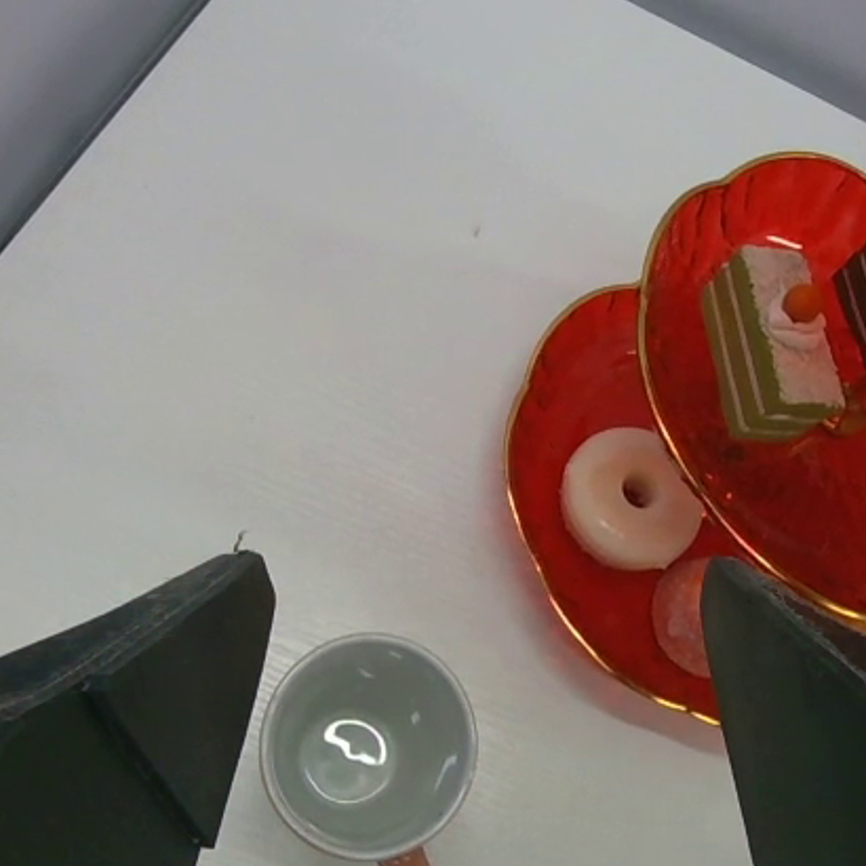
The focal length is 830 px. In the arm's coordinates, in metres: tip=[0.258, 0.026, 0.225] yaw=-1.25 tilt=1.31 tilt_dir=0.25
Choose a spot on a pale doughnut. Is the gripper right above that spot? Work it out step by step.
Pale doughnut: pixel (631, 513)
Spot straight below the gripper: (384, 697)
Error right in the image ≈ 0.110 m
Error up in the image ≈ 0.094 m
Image right, in the arm's axes = (cos(yaw), sin(yaw)) = (cos(-1.25), sin(-1.25)) = (0.315, -0.949)
Image up, in the arm's axes = (-sin(yaw), cos(yaw)) = (0.949, 0.315)
Move = error right × image right + error up × image up = 0.110 × (0.315, -0.949) + 0.094 × (0.949, 0.315) = (0.124, -0.075) m
New position = tip + move = (0.258, 0.026) + (0.124, -0.075) = (0.382, -0.049) m
Length of the move = √(0.124² + (-0.075)²) = 0.145 m
Lined up (within 0.02 m)? 0.145 ≥ 0.02, so no
